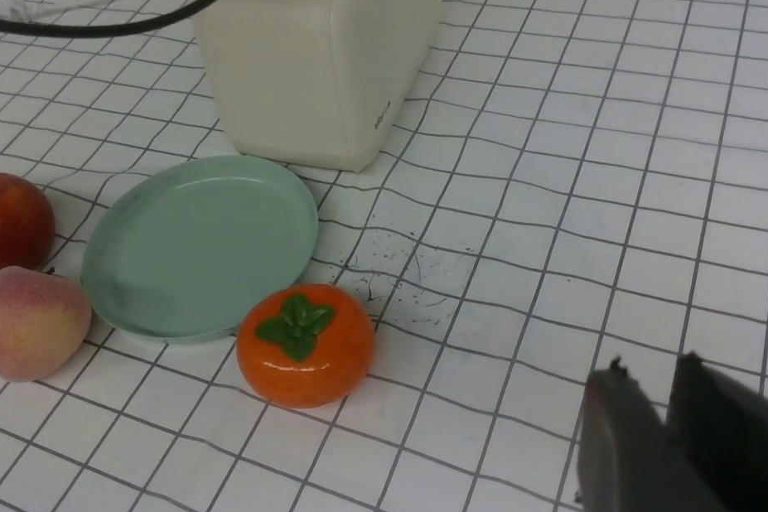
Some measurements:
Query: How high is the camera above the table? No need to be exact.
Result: 17 inches
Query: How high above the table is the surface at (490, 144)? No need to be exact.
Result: 0 inches
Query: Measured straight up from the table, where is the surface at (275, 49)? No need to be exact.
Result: 6 inches
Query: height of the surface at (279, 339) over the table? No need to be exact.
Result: 2 inches
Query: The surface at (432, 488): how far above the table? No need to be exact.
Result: 0 inches
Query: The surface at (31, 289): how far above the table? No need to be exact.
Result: 3 inches
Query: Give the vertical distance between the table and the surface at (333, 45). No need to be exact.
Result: 6 inches
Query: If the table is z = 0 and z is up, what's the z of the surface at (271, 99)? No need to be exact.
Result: 4 inches
